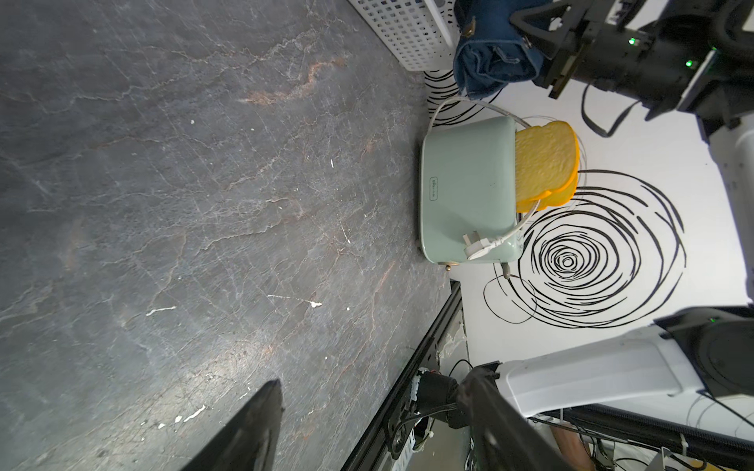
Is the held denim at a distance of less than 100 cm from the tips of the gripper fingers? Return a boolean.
true
